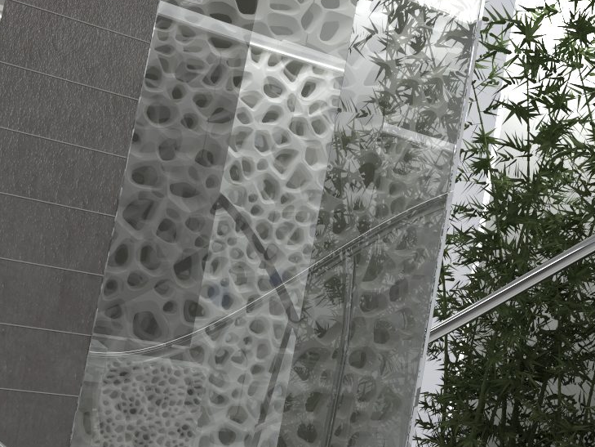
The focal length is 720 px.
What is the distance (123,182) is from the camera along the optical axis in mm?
1615

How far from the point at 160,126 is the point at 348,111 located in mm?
494

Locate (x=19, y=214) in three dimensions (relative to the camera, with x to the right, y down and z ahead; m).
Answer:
(-0.58, -0.02, 1.52)

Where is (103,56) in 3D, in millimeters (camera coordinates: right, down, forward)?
(-427, -366, 1597)

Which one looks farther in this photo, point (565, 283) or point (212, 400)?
point (565, 283)

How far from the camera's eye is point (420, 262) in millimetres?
1946

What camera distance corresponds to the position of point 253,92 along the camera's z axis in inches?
68.8

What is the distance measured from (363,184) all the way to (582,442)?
9.11 feet

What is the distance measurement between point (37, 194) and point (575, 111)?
506 centimetres

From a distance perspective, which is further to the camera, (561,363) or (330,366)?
(561,363)

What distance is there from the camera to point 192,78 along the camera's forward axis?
1683 mm

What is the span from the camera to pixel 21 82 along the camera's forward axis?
1.52 metres

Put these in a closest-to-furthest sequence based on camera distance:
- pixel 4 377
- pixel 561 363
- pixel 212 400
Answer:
pixel 4 377 → pixel 212 400 → pixel 561 363

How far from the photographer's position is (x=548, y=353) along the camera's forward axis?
4618 mm

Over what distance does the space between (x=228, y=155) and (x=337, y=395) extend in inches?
26.1

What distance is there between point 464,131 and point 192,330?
30.9ft

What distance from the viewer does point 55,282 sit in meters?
1.55

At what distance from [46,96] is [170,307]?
53 cm

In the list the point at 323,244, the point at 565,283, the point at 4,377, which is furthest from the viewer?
the point at 565,283

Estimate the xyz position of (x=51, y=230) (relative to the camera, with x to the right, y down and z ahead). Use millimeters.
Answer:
(-528, 16, 1546)

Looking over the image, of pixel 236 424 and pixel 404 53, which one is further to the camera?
pixel 404 53

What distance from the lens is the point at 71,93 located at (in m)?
1.57

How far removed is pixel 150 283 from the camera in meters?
1.64
